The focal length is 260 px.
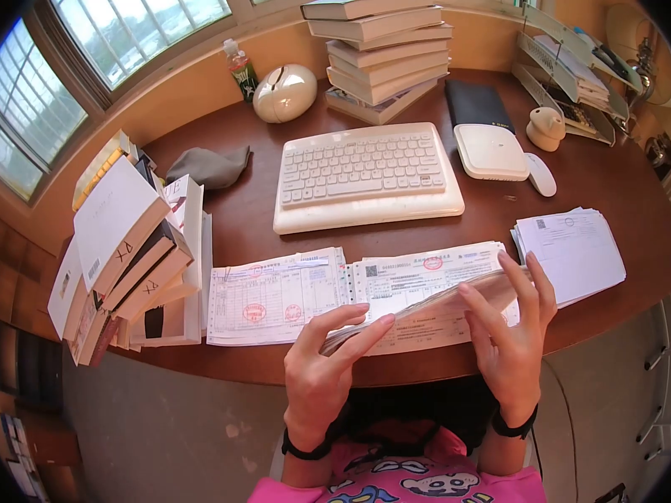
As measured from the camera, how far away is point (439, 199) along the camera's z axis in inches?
15.15

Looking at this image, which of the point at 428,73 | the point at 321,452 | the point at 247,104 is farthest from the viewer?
the point at 247,104

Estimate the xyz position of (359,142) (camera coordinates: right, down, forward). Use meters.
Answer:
(0.043, -0.198, 0.436)

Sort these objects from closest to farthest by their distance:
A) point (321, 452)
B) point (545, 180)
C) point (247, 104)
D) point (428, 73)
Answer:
point (321, 452) → point (545, 180) → point (428, 73) → point (247, 104)

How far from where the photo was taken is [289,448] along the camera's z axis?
243 mm

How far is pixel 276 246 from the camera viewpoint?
44.4 centimetres

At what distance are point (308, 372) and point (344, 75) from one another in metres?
0.574

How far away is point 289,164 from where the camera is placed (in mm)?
453

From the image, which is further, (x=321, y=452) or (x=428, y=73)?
(x=428, y=73)

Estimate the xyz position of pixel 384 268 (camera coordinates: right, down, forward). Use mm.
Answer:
(72, 25, 375)

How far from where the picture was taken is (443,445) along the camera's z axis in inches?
16.25

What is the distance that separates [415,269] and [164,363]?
0.510 m

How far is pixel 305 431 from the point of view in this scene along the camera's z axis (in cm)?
22.3

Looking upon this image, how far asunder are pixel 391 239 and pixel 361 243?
1.86 inches

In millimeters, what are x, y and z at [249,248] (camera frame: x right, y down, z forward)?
(-159, -6, 461)

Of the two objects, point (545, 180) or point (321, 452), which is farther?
point (545, 180)

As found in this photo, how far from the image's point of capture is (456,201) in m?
0.383

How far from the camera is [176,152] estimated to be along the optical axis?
678mm

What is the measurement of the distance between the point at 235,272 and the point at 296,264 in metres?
0.115

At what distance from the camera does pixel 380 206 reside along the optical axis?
0.397 metres

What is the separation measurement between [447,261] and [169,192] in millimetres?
491

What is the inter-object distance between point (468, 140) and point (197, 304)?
1.819 ft
